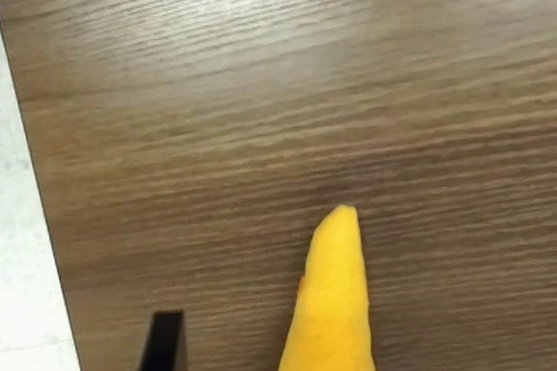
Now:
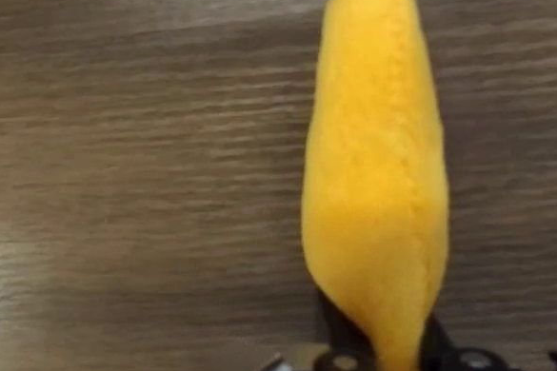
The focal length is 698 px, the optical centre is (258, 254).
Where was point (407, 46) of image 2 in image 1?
[351, 286]
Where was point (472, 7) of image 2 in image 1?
[386, 246]
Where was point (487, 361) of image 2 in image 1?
on the gripper
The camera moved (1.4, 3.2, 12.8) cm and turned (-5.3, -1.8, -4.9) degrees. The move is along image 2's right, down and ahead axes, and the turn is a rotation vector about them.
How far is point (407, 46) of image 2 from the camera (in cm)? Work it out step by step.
Same point in image 1: (351, 286)
Lens distortion: small
Corrected for the turn = (351, 286) rotated by (5.3, 1.8, 4.9) degrees = (373, 230)
Shift in y = 230 − 46 = 184 px
Pixels from centre = 230 − 254 = -24 px
Depth = (focal length × move down − pixels from centre × move ahead) ÷ shift = (698 × 3.2 − (-24) × 12.8) ÷ 184 = (2233.6 − (-307.2)) ÷ 184 = 2540.8 ÷ 184 = 13.8 cm
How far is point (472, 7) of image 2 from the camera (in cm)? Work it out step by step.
Same point in image 1: (386, 246)
Lens distortion: small
Corrected for the turn = (386, 246) rotated by (5.3, 1.8, 4.9) degrees = (412, 193)
Shift in y = 193 − 7 = 186 px
Pixels from centre = 193 − 254 = -61 px
Depth = (focal length × move down − pixels from centre × move ahead) ÷ shift = (698 × 3.2 − (-61) × 12.8) ÷ 186 = (2233.6 − (-780.8)) ÷ 186 = 3014.4 ÷ 186 = 16.2 cm
